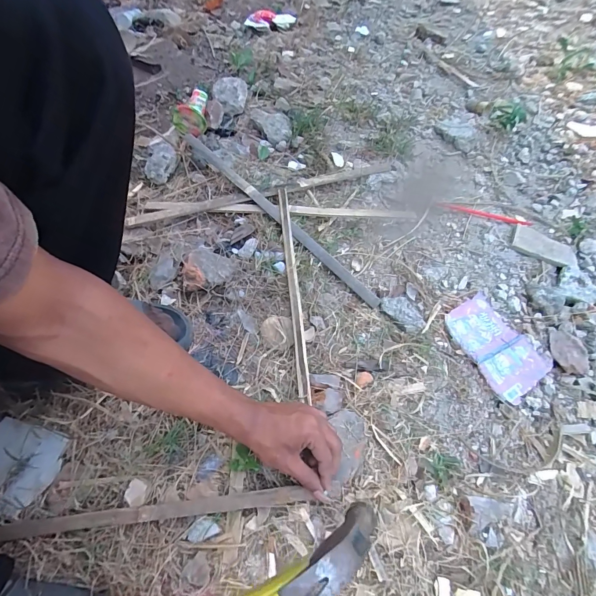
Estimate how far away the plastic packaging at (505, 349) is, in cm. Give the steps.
Edges: (452, 309), (533, 387)
Physical size ≈ 17.6 cm
Apparent size = √((533 − 452)² + (387 − 309)²) = 112 px
Focal length ≈ 340 px
Depth = focal length × physical size ÷ apparent size = 340 × 17.6 ÷ 112 = 53.4 cm
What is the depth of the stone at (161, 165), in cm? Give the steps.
Edges: (167, 143), (155, 184)
Physical size ≈ 9.0 cm
Apparent size = √((167 − 155)² + (184 − 143)²) = 43 px
Depth = focal length × physical size ÷ apparent size = 340 × 9.0 ÷ 43 = 71.2 cm
